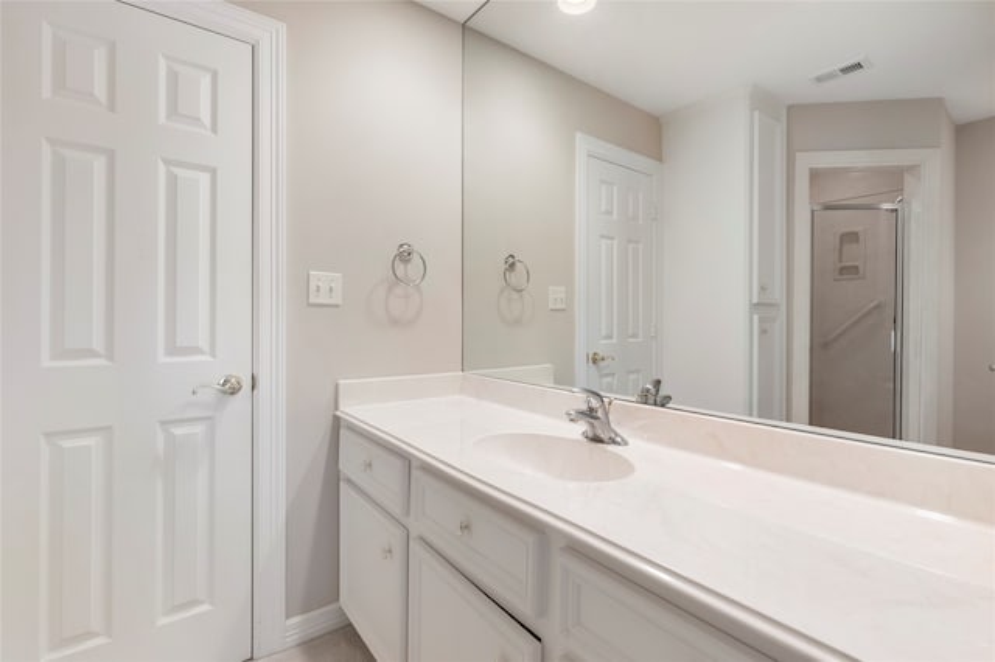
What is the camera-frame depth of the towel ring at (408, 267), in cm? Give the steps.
Edge pixels: (409, 242), (409, 286)
Real span parallel to the image plane ≈ 17.2 cm
Span in the image = 286 - 242 = 44 px
Focal length ≈ 460 px
Depth = focal length * real span / span in the image = 460 * 17.2 / 44 = 179.8 cm
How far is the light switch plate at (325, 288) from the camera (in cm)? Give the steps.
Edge pixels: (325, 271), (325, 306)
Real span parallel to the image plane ≈ 12.1 cm
Span in the image = 306 - 271 = 35 px
Depth = focal length * real span / span in the image = 460 * 12.1 / 35 = 159.0 cm
